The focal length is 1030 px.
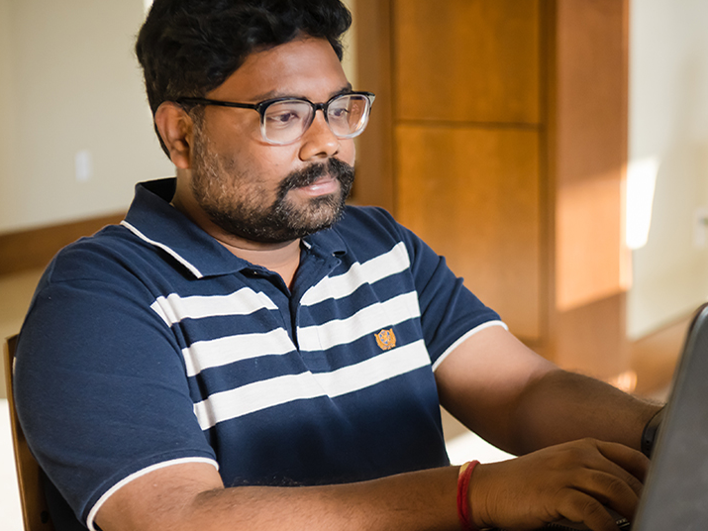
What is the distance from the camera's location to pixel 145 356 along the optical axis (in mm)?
1097

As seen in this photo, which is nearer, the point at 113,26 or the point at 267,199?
the point at 267,199

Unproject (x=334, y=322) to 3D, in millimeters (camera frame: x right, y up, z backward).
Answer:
(-25, -72, -1313)

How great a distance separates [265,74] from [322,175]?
14cm

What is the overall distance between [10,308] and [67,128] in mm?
1268

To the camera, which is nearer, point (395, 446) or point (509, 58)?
point (395, 446)

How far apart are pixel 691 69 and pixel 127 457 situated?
10.3 feet

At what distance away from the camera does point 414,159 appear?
12.1 ft

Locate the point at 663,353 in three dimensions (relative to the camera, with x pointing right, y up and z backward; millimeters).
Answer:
(1125, -318, -3707)

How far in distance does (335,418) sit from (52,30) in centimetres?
499

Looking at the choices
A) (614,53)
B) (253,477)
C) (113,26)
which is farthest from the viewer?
(113,26)

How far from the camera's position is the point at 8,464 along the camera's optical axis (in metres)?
3.14

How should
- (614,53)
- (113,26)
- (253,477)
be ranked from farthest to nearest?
(113,26) > (614,53) > (253,477)

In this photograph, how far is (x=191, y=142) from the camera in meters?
1.31

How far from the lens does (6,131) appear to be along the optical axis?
5.65 metres

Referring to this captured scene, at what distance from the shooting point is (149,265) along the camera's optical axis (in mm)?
1203

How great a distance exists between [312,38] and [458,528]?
2.05 feet

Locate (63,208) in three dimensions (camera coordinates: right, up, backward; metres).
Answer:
(-1.65, 0.33, -5.93)

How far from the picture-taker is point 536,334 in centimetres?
352

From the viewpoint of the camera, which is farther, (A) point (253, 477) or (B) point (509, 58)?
(B) point (509, 58)

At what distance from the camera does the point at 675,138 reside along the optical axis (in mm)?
3650

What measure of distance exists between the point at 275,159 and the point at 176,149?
15 centimetres

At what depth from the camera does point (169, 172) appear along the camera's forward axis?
607cm
